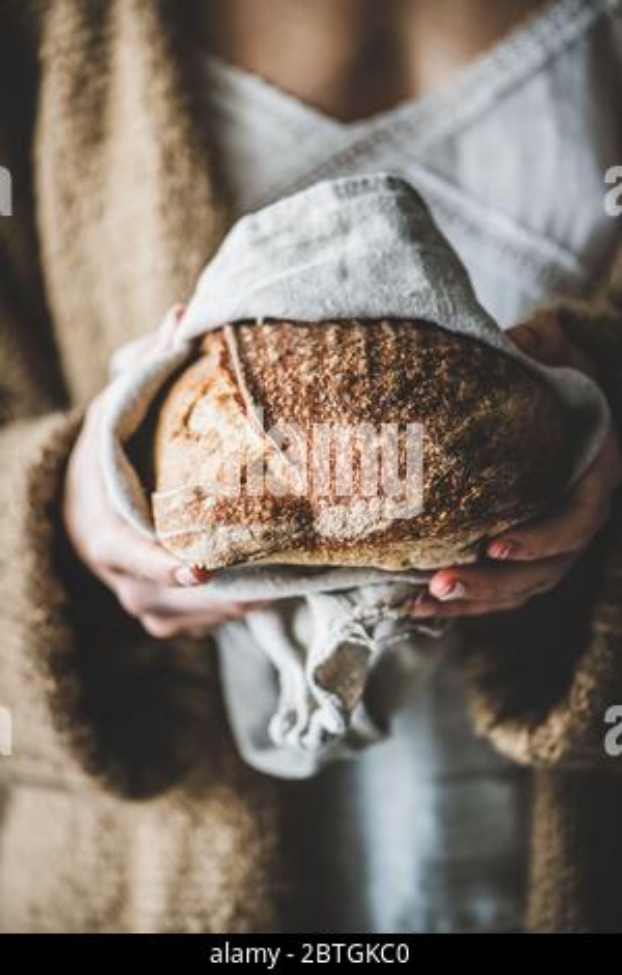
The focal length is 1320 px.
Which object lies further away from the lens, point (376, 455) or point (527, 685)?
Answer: point (527, 685)
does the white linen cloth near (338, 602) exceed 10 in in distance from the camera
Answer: yes
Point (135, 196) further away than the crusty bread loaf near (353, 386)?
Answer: yes
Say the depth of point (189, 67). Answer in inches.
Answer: 35.8 in
